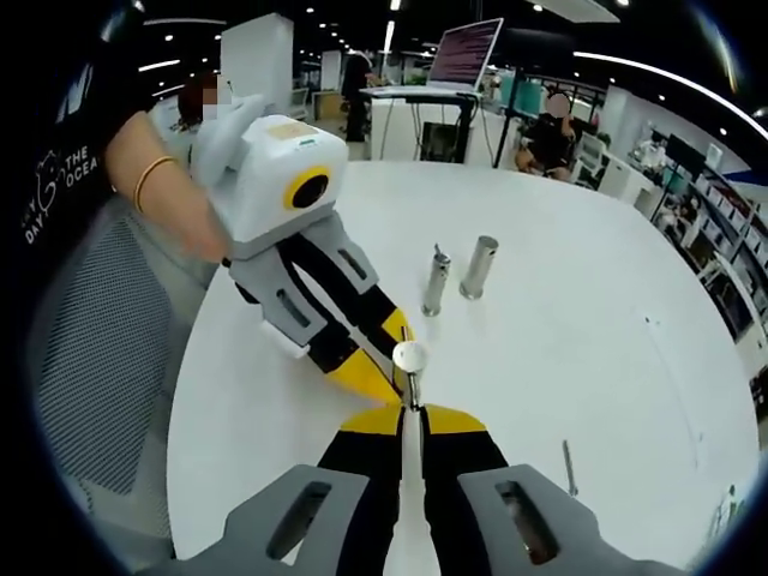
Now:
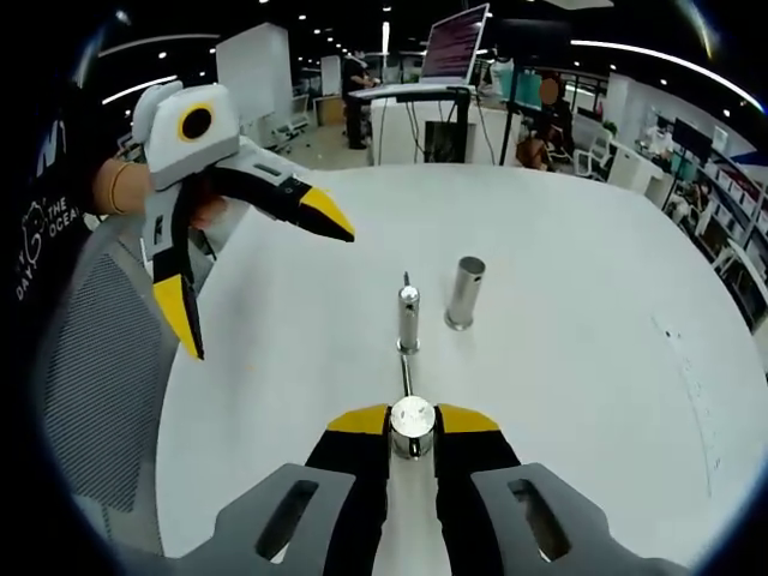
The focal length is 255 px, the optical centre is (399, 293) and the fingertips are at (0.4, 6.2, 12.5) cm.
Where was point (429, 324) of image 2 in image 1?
[446, 292]
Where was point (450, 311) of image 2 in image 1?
[465, 281]
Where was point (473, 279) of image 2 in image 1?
[489, 253]
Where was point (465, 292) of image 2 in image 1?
[480, 263]
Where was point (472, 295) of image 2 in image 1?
[485, 268]
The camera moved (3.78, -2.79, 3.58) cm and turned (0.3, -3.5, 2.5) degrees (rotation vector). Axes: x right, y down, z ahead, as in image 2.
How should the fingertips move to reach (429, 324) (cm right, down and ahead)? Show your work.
Match in image 1: (446, 292)
Lens distortion: small
Corrected for the turn = (446, 292) rotated by (-0.3, 3.5, -2.5) degrees = (462, 291)
Disparity in x = 462 - 429 = 33 px
Pixels from centre = 462 - 399 = 63 px
Depth = (focal length × move right - pixels from centre × move ahead) / disparity = (255 × 3.78 - 63 × 3.58) / 33 = (963.9 - 225.54) / 33 = 738.36 / 33 = 22.4 cm
Right of the camera = (x - centre x) × depth / focal length = (429 - 399) × 22.4 / 255 = 2.6 cm
Down from the camera = (y - centre y) × depth / focal length = (324 - 293) × 22.4 / 255 = 2.7 cm
From the fingertips = (right, down, depth) - fingertips = (2.6, 2.7, 22.4) - (0.4, 6.2, 12.5) = (2.2, -3.5, 9.9) cm
Between the fingers? no
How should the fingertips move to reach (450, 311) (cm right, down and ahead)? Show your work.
Match in image 1: (465, 281)
Lens distortion: small
Corrected for the turn = (465, 281) rotated by (-0.3, 3.5, -2.5) degrees = (481, 279)
Disparity in y = 279 - 311 = -32 px
Pixels from centre = 279 - 293 = -14 px
Depth = (focal length × move down - pixels from centre × move ahead) / disparity = (255 × (-2.79) - (-14) × 3.58) / (-32) = (-711.45 - (-50.12)) / (-32) = -661.33 / (-32) = 20.7 cm
Right of the camera = (x - centre x) × depth / focal length = (450 - 399) × 20.7 / 255 = 4.1 cm
Down from the camera = (y - centre y) × depth / focal length = (311 - 293) × 20.7 / 255 = 1.5 cm
From the fingertips = (right, down, depth) - fingertips = (4.1, 1.5, 20.7) - (0.4, 6.2, 12.5) = (3.7, -4.7, 8.2) cm
Between the fingers? no
